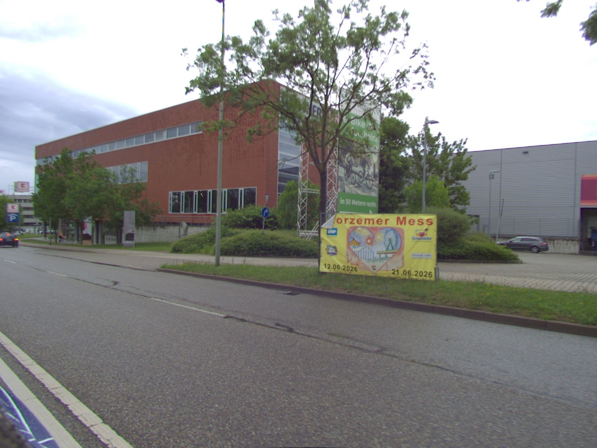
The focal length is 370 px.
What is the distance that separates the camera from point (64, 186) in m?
41.3

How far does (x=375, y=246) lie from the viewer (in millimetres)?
10523

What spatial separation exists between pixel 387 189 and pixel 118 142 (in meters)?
42.2

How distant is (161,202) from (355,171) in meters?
32.0

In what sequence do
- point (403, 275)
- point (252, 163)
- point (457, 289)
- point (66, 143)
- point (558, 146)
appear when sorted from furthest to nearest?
point (66, 143) → point (558, 146) → point (252, 163) → point (403, 275) → point (457, 289)

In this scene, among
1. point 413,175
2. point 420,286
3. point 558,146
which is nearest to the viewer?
point 420,286

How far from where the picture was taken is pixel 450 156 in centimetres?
3173

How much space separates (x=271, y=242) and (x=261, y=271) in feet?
23.4

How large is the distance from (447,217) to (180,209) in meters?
33.4

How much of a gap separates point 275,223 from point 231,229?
13.6 feet

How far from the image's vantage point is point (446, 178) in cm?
2966

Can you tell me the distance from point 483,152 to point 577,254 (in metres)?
17.2

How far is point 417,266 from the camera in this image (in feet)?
33.0

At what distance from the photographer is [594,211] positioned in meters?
45.4

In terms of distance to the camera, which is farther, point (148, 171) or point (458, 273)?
point (148, 171)

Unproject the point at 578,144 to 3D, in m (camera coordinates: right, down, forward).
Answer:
(32.77, -8.99, 42.40)

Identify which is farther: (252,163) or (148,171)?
(148,171)

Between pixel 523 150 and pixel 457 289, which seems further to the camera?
pixel 523 150

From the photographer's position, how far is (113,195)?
124 feet

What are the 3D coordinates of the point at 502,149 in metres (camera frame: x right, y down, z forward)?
(26.55, -9.38, 47.49)

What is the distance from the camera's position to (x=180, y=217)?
44039mm

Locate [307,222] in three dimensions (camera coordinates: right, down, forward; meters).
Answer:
(0.69, -0.09, 27.43)

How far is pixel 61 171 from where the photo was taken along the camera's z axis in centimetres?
4507
